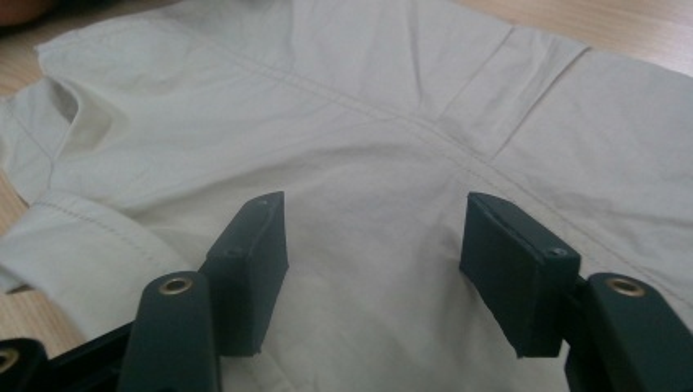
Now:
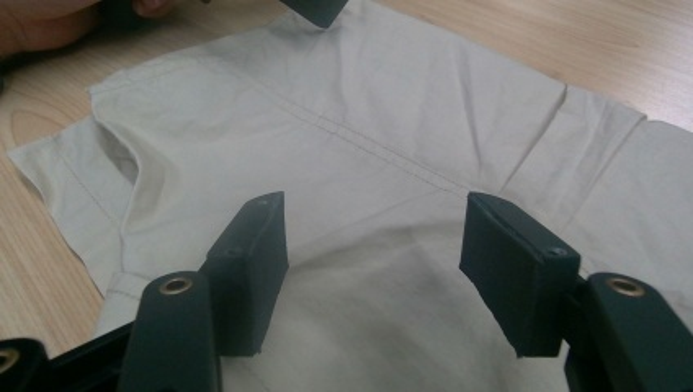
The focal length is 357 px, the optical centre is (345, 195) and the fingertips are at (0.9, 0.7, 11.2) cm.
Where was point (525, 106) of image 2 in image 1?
[470, 43]
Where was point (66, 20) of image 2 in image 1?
out of view
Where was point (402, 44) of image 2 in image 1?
out of view
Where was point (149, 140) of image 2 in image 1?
[99, 93]
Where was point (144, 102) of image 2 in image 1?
[93, 58]
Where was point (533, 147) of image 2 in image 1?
[474, 77]
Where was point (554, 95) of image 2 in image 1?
[502, 33]
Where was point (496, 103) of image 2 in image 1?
[441, 42]
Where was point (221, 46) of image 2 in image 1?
[176, 10]
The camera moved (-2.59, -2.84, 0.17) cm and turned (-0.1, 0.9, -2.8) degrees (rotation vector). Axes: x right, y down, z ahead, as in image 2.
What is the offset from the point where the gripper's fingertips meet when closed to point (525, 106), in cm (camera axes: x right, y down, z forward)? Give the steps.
Same point in image 1: (470, 43)
Lens distortion: small
With the camera's turn undone = (470, 43) rotated by (0.1, -0.9, 2.8) degrees = (471, 49)
Shift in y = 49 − 106 = -57 px
Pixels from centre = 49 − 195 = -146 px
Depth = (focal length × move down − pixels from centre × move ahead) / shift = (357 × (-2.84) − (-146) × 0.17) / (-57) = (-1013.88 − (-24.82)) / (-57) = -989.06 / (-57) = 17.4 cm
Right of the camera = (x − centre x) × depth / focal length = (525 − 345) × 17.4 / 357 = 8.8 cm
Down from the camera = (y − centre y) × depth / focal length = (106 − 195) × 17.4 / 357 = -4.3 cm
From the fingertips = (right, down, depth) − fingertips = (8.8, -4.3, 17.4) − (0.9, 0.7, 11.2) = (7.9, -5.0, 6.2) cm
Would the fingertips close on that exact spot? no
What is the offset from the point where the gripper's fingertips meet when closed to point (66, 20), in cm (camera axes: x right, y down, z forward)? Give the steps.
Same point in image 1: out of view, so can't triangulate
Estimated depth ≈ 21.8 cm
Right of the camera ≈ -17.3 cm
Down from the camera ≈ -10.8 cm
From the fingertips = (right, down, depth) − fingertips = (-17.3, -10.8, 21.8) − (0.9, 0.7, 11.2) = (-18.2, -11.5, 10.6) cm
Would the fingertips close on that exact spot? no
